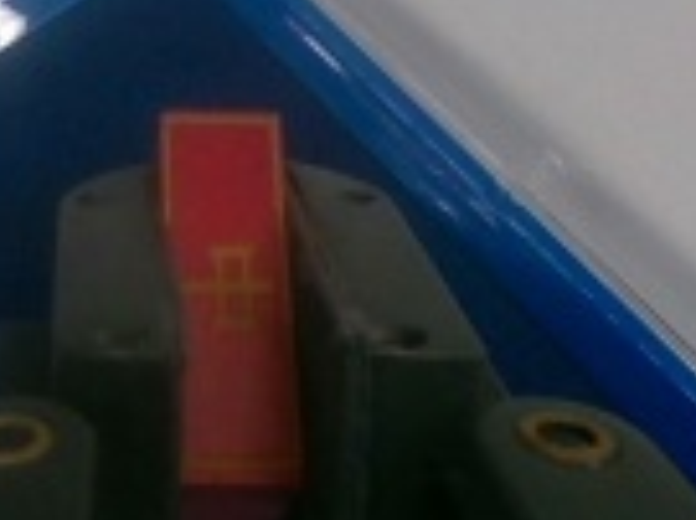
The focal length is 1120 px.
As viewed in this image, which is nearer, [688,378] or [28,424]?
[28,424]

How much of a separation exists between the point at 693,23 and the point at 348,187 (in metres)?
0.092

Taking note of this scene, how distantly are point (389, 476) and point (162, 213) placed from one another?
3.3 centimetres

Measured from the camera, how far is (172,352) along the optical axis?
0.077 meters

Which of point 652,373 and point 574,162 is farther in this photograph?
point 574,162

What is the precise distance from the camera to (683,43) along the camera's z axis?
174mm

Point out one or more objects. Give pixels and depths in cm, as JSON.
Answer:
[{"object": "small red card", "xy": [224, 332], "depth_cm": 9.2}]

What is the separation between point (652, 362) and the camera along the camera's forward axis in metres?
0.134

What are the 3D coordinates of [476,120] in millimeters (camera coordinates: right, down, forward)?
(17, -20, 165)

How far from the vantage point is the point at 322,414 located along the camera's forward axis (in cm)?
8.4

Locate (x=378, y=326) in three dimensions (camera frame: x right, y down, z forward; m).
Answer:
(0.002, 0.005, 0.080)

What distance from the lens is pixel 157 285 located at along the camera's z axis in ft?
0.280

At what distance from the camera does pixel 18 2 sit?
14.7 centimetres

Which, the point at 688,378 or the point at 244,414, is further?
the point at 688,378

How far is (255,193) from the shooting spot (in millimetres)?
101

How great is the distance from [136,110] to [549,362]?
0.193 ft

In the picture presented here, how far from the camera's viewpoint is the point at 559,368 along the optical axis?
0.445 feet

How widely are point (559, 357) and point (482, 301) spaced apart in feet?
0.034
